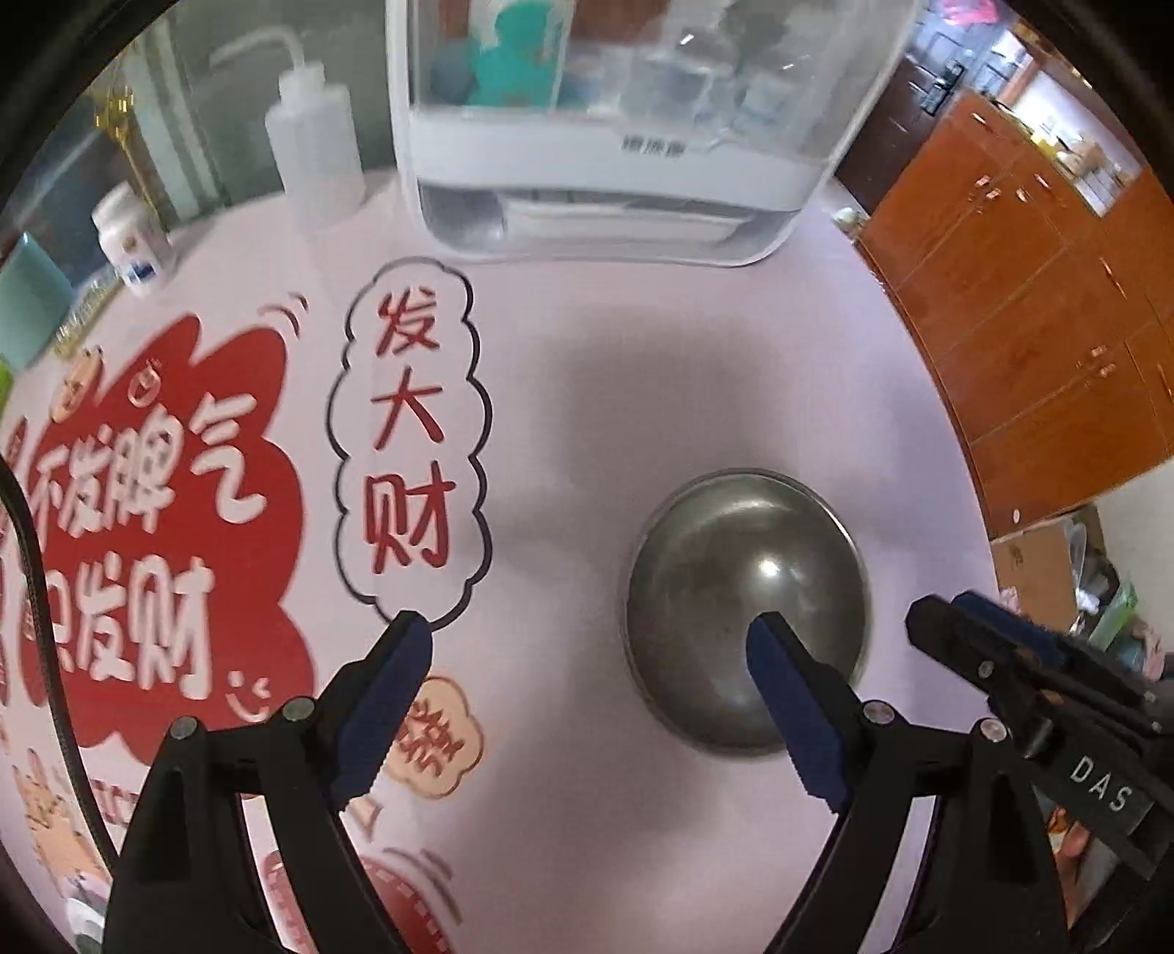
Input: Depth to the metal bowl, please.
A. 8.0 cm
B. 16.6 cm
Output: B
